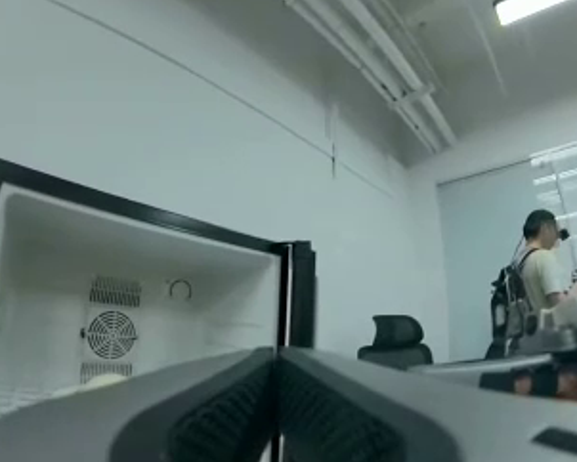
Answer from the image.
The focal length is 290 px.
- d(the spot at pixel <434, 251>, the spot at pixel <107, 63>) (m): 2.827
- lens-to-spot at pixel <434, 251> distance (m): 2.593
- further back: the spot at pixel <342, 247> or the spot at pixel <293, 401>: spot at pixel <342, 247>
